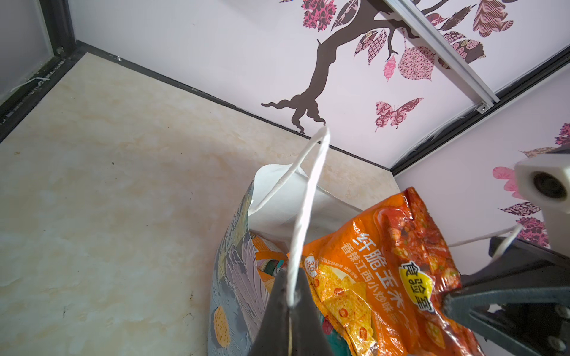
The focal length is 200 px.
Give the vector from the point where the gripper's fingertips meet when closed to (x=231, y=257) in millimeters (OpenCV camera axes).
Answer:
(-49, 20, 79)

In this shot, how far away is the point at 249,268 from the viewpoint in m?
0.142

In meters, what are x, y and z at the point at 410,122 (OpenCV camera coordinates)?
(0.491, -0.180, 0.805)

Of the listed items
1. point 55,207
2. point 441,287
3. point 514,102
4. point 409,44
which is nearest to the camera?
point 441,287

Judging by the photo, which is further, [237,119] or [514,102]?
[514,102]

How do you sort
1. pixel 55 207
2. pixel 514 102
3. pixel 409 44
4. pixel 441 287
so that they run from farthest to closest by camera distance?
pixel 514 102
pixel 409 44
pixel 55 207
pixel 441 287

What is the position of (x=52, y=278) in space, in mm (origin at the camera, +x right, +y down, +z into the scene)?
(-293, 127, 248)

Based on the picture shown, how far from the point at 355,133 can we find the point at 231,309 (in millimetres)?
751

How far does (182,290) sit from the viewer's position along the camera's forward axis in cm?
30.8

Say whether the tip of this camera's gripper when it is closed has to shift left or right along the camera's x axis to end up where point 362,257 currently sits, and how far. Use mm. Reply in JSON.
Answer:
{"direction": "right", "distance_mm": 64}

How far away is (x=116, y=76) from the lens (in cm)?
44.2

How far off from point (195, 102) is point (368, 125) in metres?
0.620

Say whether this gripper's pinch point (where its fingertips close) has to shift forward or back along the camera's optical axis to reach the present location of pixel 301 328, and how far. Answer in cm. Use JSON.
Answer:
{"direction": "back", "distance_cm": 3.3}

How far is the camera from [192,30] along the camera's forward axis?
47.1 cm

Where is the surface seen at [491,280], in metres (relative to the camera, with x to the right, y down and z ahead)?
(0.148, 0.076, 0.145)

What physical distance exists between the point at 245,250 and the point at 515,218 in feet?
2.949

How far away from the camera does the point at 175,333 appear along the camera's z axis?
279mm

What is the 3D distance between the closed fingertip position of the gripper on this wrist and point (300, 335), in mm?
36

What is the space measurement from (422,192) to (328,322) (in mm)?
896

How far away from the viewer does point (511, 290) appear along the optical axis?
0.134m

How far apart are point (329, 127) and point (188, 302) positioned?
2.137 feet

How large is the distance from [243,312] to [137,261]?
240 millimetres

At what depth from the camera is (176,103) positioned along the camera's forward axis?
0.492m

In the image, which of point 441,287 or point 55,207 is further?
point 55,207

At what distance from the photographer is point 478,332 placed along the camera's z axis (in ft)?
0.465

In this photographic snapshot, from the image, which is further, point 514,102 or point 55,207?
point 514,102

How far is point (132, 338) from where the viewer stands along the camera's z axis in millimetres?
256
